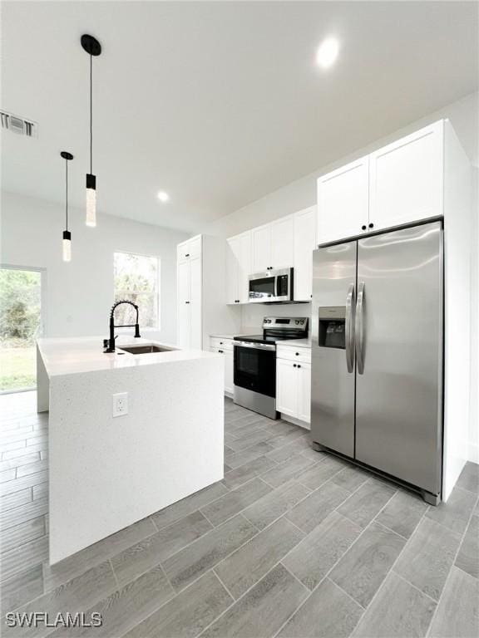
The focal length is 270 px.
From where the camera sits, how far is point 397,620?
112 centimetres

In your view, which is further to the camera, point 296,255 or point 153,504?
point 296,255

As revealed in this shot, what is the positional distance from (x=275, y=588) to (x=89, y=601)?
0.82 m

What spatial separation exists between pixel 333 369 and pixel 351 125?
2378mm

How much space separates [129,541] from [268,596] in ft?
2.63

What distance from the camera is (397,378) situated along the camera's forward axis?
195cm

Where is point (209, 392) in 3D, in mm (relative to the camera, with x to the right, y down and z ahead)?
(-217, 541, 1976)

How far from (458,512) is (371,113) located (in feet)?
10.6

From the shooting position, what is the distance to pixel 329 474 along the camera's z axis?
83.9 inches

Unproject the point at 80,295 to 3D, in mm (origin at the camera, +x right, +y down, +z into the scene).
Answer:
(-2960, -441, 5000)

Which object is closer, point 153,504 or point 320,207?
point 153,504

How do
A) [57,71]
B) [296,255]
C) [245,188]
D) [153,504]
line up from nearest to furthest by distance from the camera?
[153,504], [57,71], [296,255], [245,188]

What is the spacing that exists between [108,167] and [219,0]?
2459 millimetres

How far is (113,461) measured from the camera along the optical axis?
5.10 ft

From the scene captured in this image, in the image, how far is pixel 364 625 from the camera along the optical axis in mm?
1094

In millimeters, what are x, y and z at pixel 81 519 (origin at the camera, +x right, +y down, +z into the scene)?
(-854, 1082, 1449)

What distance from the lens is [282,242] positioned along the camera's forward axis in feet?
11.5

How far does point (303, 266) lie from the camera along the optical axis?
3250 millimetres

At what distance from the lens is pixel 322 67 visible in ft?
6.63

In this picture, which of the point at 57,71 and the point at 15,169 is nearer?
the point at 57,71

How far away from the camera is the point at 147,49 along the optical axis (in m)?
1.90

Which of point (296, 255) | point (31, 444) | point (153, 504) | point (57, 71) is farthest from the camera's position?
point (296, 255)

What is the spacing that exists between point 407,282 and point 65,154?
3909 millimetres
